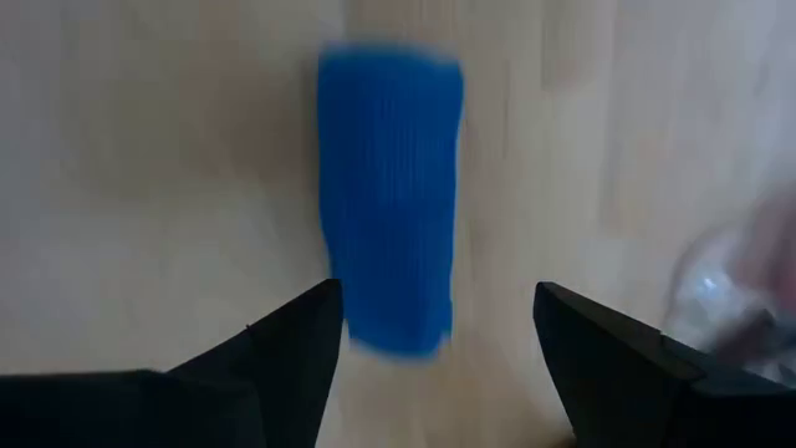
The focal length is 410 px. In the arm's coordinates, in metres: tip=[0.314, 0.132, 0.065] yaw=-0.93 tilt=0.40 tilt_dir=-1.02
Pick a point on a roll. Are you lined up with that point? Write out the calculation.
Roll: pixel (388, 198)
Where the gripper would land: (389, 240)
Offset right in the image ≈ 0.000 m
Offset up in the image ≈ 0.015 m
Image right, in the arm's axes = (cos(yaw), sin(yaw)) = (cos(-0.93), sin(-0.93)) = (0.598, -0.802)
Image up, in the arm's axes = (-sin(yaw), cos(yaw)) = (0.802, 0.598)
Move = offset right * image right + offset up * image up = 0.000 * (0.598, -0.802) + 0.015 * (0.802, 0.598) = (0.012, 0.009) m
New position = tip + move = (0.314, 0.132) + (0.012, 0.009) = (0.326, 0.141) m
Distance to move = sqrt(0.012^2 + 0.009^2) = 0.015 m
Lined up (within 0.02 m)? 0.015 < 0.02, so yes
